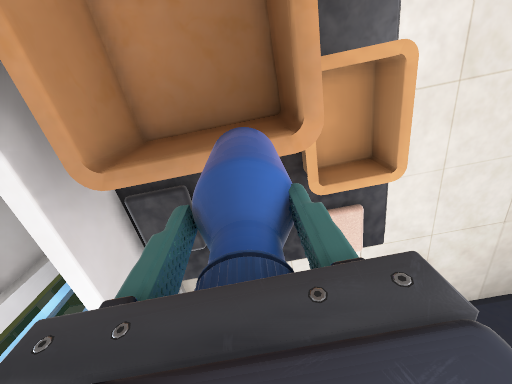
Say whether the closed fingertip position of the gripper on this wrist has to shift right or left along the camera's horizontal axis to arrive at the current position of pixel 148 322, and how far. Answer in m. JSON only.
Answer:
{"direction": "left", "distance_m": 0.017}

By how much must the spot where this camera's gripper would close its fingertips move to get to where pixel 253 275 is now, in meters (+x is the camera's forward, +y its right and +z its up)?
(-0.078, 0.010, -0.017)

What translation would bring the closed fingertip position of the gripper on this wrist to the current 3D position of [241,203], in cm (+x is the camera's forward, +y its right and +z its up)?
(-3.6, 0.3, 0.5)

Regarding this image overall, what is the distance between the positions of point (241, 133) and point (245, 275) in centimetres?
15.4

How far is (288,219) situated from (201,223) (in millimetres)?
50

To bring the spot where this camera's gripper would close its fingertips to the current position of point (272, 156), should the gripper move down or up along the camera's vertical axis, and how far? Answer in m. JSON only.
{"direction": "up", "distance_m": 0.036}

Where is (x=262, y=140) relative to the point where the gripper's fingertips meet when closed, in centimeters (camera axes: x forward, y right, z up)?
(4.6, 1.6, 5.5)

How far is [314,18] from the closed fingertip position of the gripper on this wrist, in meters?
0.29

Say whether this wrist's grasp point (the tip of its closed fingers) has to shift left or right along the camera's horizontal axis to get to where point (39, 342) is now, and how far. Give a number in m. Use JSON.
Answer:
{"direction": "left", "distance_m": 0.045}

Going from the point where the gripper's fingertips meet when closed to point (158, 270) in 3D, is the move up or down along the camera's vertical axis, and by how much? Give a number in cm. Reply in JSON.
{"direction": "down", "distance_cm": 2.3}

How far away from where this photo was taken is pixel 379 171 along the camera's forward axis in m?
0.55

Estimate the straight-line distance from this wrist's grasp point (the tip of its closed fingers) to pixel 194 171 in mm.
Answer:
248

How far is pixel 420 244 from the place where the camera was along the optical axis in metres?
1.96

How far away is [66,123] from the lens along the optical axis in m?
0.34

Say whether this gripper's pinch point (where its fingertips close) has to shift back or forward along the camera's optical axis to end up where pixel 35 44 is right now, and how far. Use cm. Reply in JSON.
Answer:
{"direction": "forward", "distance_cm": 16.4}

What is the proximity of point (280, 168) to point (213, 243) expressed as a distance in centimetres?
6.7

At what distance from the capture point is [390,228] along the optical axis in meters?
1.87

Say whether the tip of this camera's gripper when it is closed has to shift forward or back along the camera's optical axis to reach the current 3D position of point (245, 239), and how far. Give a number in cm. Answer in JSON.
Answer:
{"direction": "back", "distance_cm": 5.7}

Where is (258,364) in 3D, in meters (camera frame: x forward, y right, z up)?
(0.044, 0.000, -0.034)

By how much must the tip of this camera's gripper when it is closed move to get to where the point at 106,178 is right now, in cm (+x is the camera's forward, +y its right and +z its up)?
(22.3, -23.7, 3.3)
